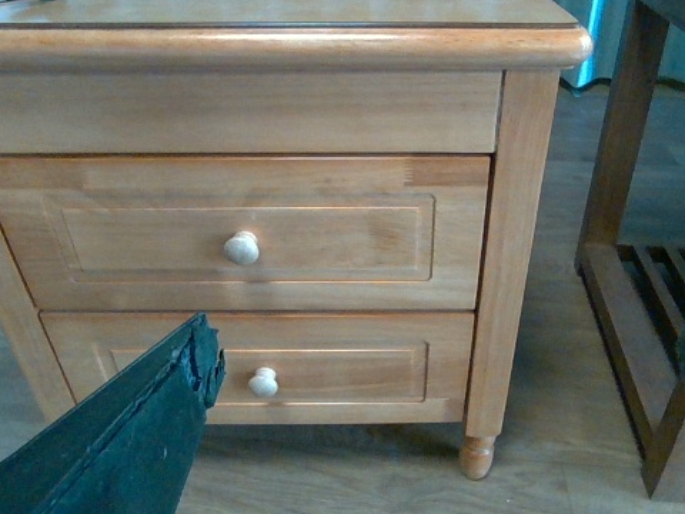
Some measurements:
Prompt: When listing objects in order starting from the image's right edge, does the pale knob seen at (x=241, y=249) come before or after the gripper?
Response: after

Prompt: If the gripper visits the pale knob and then comes home, is the outward part of the trip rightward as seen from the wrist camera?
Response: no

